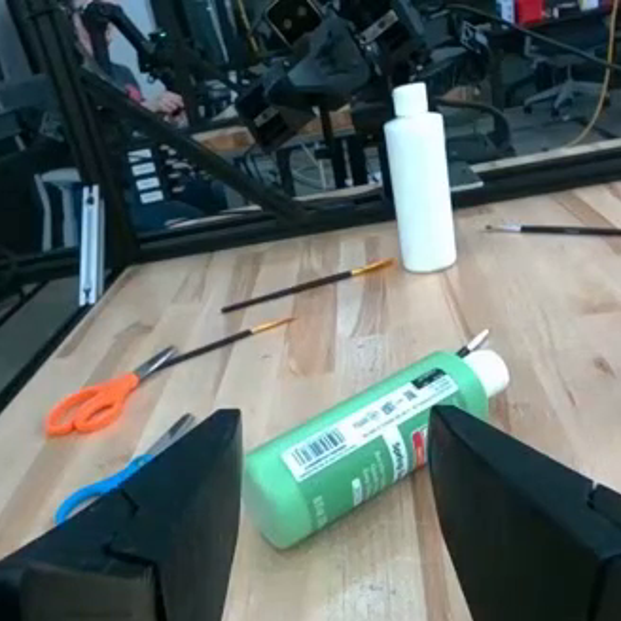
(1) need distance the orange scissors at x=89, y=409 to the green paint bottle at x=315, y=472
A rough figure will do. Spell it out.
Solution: Two hundred thirty-three millimetres.
